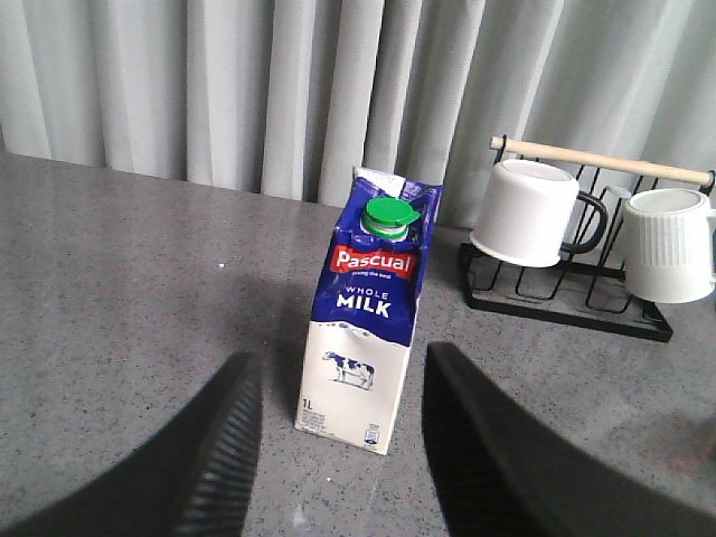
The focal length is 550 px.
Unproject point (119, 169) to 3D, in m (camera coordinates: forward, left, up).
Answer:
(0.787, 0.341, 0.106)

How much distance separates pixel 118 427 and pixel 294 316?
0.196 meters

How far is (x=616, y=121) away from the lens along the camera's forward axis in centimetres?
68.2

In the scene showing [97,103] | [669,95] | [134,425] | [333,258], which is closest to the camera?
[333,258]

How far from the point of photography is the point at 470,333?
579mm

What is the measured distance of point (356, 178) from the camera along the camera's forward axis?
0.376 m

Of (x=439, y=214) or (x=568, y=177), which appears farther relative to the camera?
(x=439, y=214)

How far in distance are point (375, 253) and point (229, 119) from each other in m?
0.477

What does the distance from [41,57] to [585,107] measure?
70.3cm

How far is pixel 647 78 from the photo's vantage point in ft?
2.183

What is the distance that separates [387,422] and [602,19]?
1.771 ft

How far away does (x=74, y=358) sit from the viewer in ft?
1.524

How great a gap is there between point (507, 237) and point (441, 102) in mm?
247

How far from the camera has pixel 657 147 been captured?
720 millimetres

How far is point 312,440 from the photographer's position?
42.7 cm

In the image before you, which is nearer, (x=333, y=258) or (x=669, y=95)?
(x=333, y=258)

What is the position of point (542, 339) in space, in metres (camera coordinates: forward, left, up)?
(0.588, -0.196, -0.102)

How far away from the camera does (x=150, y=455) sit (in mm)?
77

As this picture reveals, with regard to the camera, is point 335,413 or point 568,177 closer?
point 335,413

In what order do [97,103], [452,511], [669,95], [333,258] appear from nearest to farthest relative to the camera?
[452,511], [333,258], [669,95], [97,103]

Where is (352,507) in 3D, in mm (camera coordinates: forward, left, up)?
(383, 4, -183)

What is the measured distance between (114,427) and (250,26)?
508 millimetres

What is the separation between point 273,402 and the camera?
0.455m
